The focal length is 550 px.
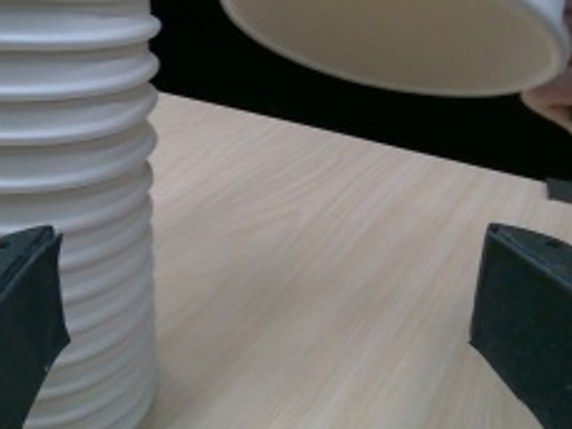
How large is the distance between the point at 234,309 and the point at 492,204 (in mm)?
259

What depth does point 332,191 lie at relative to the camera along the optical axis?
44.2cm

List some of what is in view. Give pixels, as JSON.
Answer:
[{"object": "held cup", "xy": [405, 1]}]

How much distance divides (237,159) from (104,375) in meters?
0.322

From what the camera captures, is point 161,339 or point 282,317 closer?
point 161,339

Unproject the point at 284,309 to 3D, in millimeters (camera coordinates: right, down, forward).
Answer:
(-2, 51, 292)

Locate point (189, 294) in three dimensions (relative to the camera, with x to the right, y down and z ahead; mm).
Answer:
(-53, 44, 293)

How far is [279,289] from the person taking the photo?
309mm

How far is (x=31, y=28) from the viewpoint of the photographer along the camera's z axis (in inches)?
4.88

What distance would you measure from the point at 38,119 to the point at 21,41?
0.020m

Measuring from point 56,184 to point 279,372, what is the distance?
0.480ft

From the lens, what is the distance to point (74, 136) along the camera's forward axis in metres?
0.137

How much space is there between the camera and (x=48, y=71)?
0.130m

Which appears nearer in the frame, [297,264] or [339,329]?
[339,329]

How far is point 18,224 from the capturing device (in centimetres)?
14.3

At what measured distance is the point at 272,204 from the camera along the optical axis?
40.7 cm

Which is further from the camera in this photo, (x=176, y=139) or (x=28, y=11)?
(x=176, y=139)

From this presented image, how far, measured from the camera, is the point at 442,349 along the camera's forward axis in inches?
10.98
